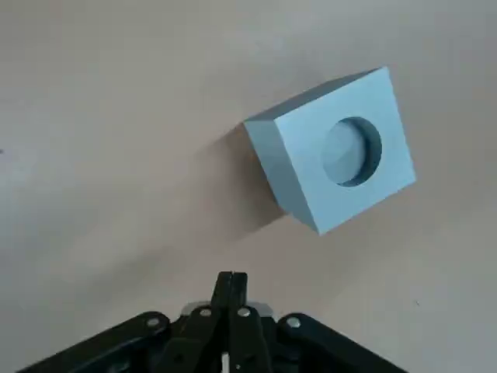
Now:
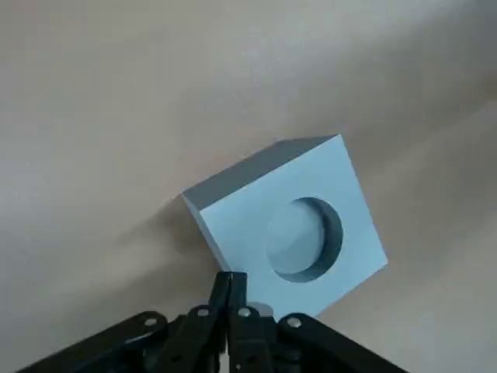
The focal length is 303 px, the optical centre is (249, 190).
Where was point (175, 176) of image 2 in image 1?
[237, 107]
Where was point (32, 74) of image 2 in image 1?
[129, 15]
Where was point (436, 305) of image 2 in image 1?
[453, 240]
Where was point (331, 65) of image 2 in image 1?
[374, 14]
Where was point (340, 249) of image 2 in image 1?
[378, 164]
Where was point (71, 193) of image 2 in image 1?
[156, 117]
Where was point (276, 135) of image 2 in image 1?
[322, 76]
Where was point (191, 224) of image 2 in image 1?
[249, 150]
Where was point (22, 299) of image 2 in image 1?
[118, 201]
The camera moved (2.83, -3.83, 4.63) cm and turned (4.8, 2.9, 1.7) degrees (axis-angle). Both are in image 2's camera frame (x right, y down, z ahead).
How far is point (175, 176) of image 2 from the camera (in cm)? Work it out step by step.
Match in image 1: (237, 107)
Lens distortion: small
Corrected for the turn = (237, 107) rotated by (-4.8, -2.9, -1.7) degrees = (220, 134)
Shift in x = 220 - 175 = 45 px
Pixels from centre = 220 - 249 = -29 px
Depth = (focal length * move right - pixels from centre * move ahead) / shift = (303 * 2.83 - (-29) * 4.63) / 45 = (857.49 - (-134.27)) / 45 = 991.76 / 45 = 22.0 cm
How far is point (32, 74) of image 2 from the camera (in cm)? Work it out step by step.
Match in image 1: (129, 15)
Lens distortion: small
Corrected for the turn = (129, 15) rotated by (-4.8, -2.9, -1.7) degrees = (112, 48)
Shift in x = 112 - 32 = 80 px
Pixels from centre = 112 - 249 = -137 px
Depth = (focal length * move right - pixels from centre * move ahead) / shift = (303 * 2.83 - (-137) * 4.63) / 80 = (857.49 - (-634.31)) / 80 = 1491.8 / 80 = 18.6 cm
